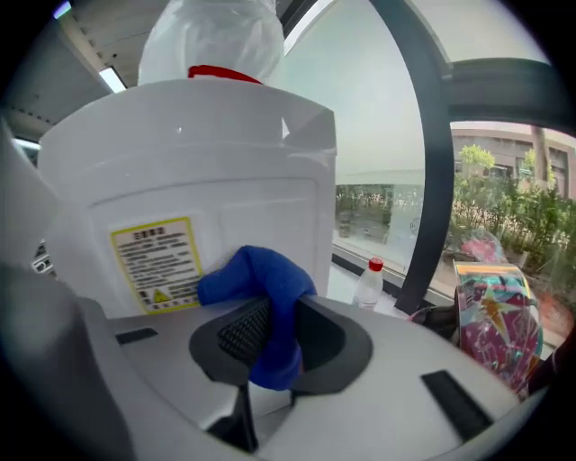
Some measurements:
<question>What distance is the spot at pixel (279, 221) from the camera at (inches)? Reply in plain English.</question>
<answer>The depth of the spot at pixel (279, 221) is 4.2 inches.</answer>
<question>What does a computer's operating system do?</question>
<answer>It manages the computer's hardware and lets other programs run on it.</answer>
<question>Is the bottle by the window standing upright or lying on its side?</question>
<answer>The bottle is standing upright.</answer>
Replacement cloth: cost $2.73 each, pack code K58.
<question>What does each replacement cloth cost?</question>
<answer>$2.73 each</answer>
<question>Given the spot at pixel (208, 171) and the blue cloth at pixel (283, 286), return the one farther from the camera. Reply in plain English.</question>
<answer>Of the spot at pixel (208, 171) and the blue cloth at pixel (283, 286), the more distant from the viewpoint is the blue cloth.</answer>
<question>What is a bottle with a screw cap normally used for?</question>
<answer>It is normally used for holding and pouring liquids such as drinks.</answer>
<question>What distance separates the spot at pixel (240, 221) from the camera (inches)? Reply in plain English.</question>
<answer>Looking through the camera, the spot at pixel (240, 221) is about 3.6 inches away.</answer>
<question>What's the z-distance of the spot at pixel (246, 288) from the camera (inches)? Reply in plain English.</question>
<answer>Looking through the camera, the spot at pixel (246, 288) is about 4.0 inches away.</answer>
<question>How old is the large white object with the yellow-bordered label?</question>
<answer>I can't tell its age from the photo.</answer>
